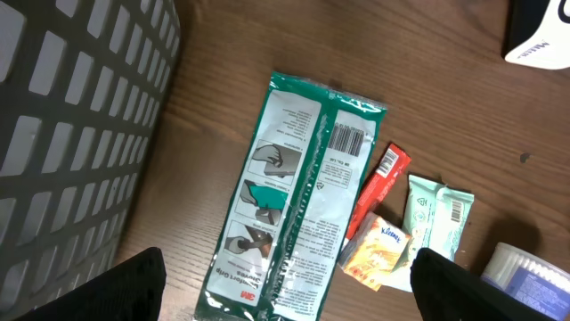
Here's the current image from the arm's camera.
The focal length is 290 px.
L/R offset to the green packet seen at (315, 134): right 1.3 in
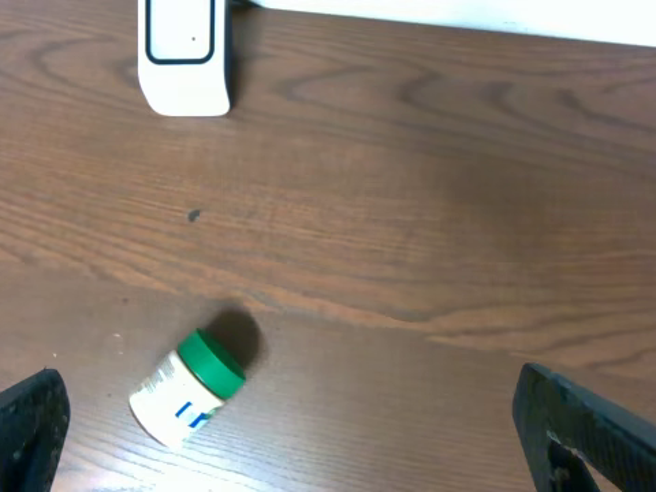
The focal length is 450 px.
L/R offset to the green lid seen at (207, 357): left 2.6 in
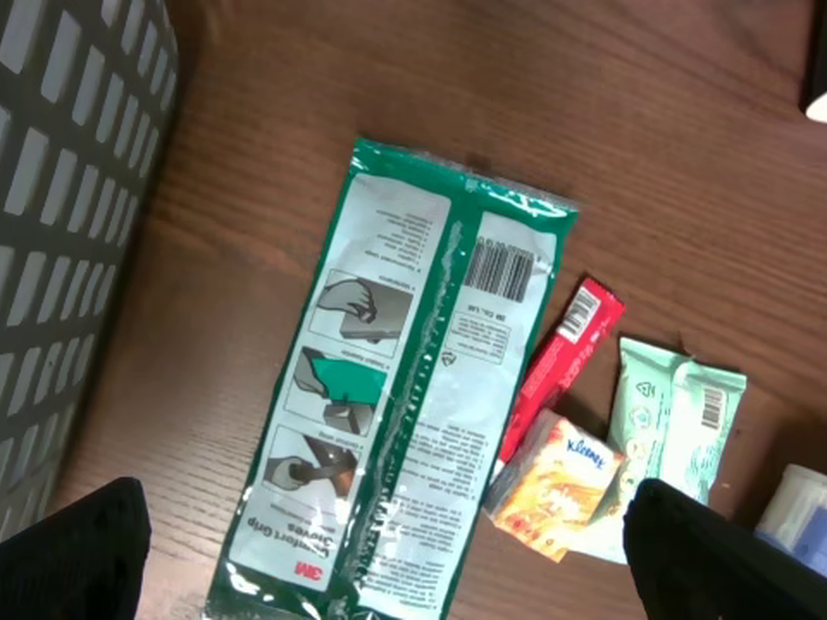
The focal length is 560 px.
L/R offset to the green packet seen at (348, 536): left 0.8 in
